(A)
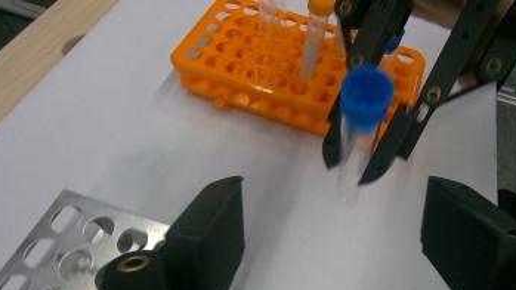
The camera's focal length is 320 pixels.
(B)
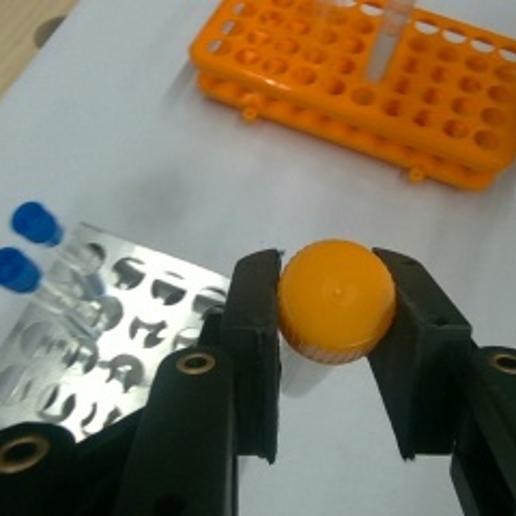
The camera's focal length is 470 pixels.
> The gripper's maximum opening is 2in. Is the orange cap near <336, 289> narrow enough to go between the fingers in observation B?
Yes.
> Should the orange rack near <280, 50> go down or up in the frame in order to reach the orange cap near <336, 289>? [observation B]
Down.
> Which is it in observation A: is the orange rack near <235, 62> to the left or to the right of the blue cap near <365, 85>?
Left.
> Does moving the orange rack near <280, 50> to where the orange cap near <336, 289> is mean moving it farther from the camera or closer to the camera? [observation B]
Closer.
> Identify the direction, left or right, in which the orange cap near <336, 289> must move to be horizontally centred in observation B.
Left.
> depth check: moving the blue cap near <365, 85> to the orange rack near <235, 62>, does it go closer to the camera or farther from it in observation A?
Farther.
